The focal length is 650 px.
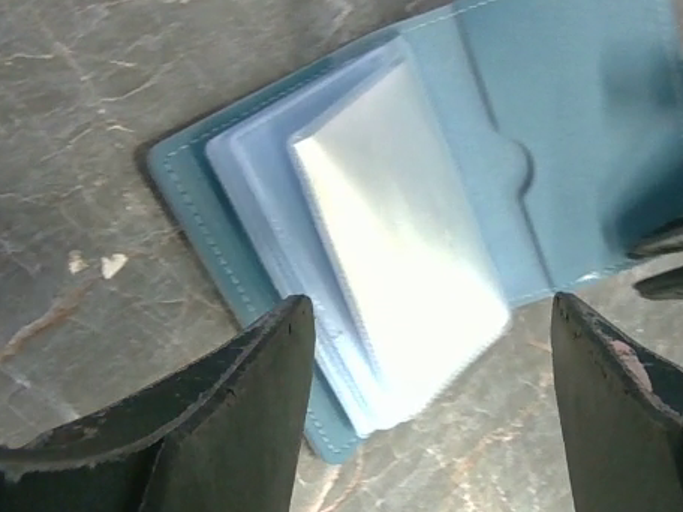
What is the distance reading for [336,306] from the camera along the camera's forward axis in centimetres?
17.5

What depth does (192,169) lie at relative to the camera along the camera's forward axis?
164 millimetres

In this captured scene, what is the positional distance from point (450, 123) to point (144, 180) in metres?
0.087

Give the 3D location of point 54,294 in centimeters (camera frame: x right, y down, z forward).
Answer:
(-6.2, 0.8, 15.3)

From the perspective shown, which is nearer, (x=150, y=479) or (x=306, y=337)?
(x=150, y=479)

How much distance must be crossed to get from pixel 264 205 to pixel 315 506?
0.309 feet

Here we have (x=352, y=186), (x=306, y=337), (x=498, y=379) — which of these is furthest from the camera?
(x=498, y=379)

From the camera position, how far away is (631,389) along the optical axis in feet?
0.280

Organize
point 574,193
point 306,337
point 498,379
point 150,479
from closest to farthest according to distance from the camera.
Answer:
point 150,479 → point 306,337 → point 574,193 → point 498,379

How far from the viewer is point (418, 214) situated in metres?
0.181

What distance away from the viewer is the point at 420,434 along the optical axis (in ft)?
0.712

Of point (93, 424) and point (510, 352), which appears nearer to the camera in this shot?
point (93, 424)

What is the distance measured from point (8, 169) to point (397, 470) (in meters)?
0.142

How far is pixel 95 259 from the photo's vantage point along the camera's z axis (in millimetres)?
156

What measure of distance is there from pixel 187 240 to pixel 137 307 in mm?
20

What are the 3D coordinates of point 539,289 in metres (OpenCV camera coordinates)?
(0.067, 0.012, 0.213)

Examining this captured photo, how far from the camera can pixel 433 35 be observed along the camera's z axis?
7.17 inches

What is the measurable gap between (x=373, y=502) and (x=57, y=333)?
0.360 ft

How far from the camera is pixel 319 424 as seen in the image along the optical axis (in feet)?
0.620

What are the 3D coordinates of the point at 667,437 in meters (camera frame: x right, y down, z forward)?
(0.037, 0.021, 0.070)

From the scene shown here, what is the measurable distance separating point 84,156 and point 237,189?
3.3cm

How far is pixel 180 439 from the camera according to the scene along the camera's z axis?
78 millimetres
